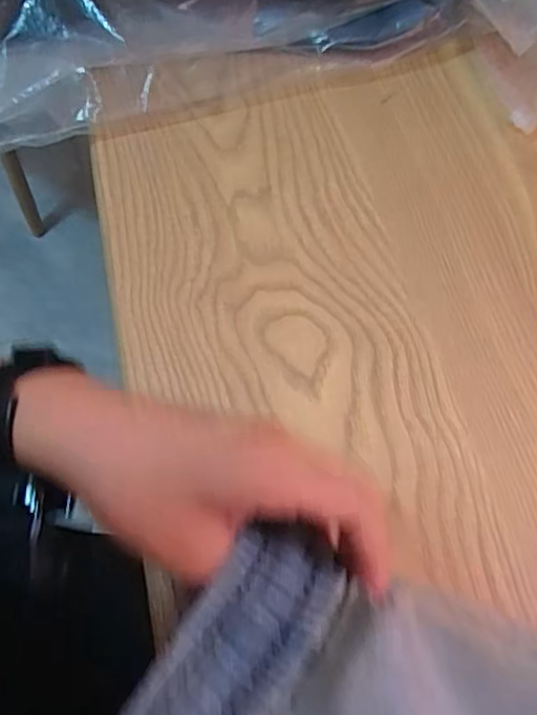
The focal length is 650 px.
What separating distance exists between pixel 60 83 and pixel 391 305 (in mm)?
244

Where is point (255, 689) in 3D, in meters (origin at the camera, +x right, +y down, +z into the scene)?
(-0.006, 0.117, 0.244)

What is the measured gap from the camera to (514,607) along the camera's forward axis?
31.7 centimetres

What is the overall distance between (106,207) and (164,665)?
0.26 m

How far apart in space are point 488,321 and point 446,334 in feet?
0.09

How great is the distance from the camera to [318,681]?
243 mm

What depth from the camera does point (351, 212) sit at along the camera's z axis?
39.8 centimetres

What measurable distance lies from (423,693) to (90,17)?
1.251 feet

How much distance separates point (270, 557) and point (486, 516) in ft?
0.42

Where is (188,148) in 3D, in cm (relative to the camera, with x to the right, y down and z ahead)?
(-5.4, -14.0, 41.5)

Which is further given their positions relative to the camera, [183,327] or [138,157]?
[138,157]

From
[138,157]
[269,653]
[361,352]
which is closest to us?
[269,653]

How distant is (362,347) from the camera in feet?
1.20

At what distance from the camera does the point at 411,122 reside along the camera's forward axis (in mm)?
436

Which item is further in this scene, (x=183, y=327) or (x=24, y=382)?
(x=183, y=327)

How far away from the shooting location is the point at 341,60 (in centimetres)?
43.6

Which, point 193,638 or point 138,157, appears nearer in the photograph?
point 193,638

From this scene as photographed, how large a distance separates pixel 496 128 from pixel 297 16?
15.2cm

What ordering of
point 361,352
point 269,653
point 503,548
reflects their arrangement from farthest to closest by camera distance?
point 361,352 > point 503,548 > point 269,653

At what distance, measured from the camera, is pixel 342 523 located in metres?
0.26

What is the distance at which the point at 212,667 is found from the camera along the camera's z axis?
0.812ft

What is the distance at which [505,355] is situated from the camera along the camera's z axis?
369mm

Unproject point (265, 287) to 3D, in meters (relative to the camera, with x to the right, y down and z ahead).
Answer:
(-0.002, -0.042, 0.375)
